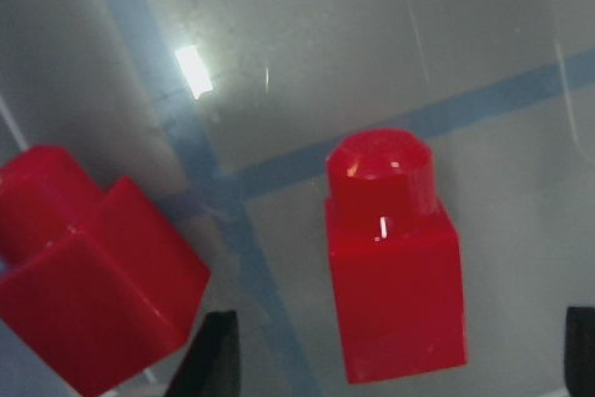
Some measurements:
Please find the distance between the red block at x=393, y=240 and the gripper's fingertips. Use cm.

About 3.9 centimetres

